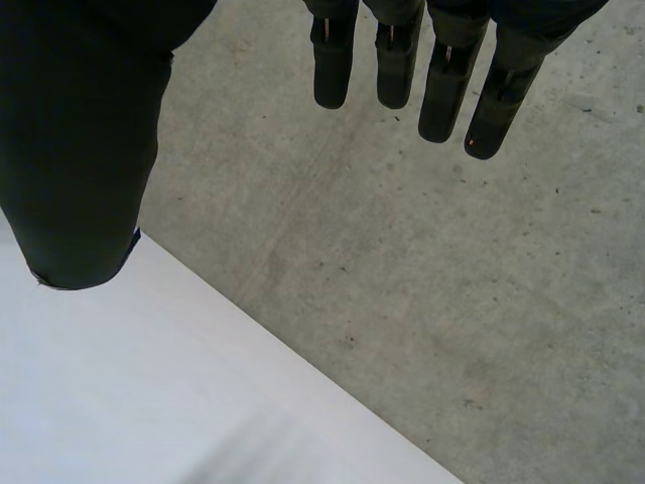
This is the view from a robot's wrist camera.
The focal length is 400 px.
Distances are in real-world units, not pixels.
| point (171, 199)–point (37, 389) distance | 49.6 centimeters. |
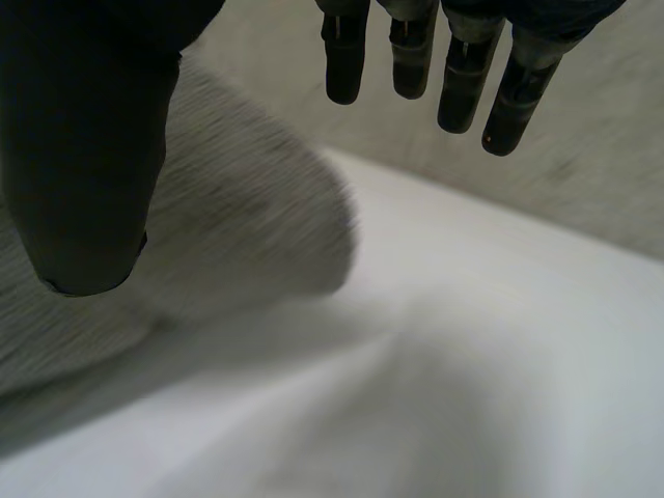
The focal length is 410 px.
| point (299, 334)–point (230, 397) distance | 6.0 centimeters. |
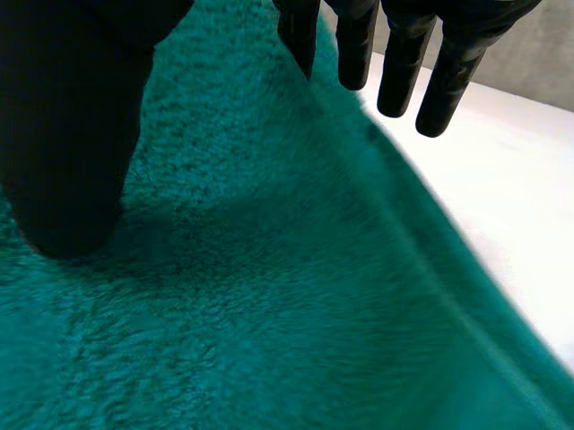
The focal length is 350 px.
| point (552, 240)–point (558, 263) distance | 2.5 centimeters. |
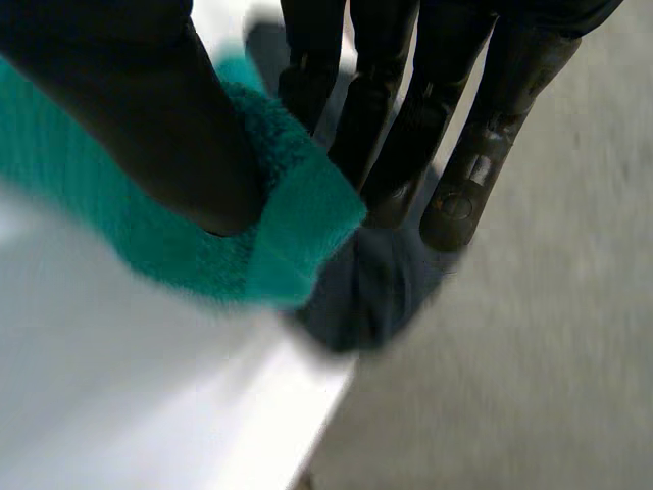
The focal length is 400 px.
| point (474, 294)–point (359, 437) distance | 45.9 centimeters. |
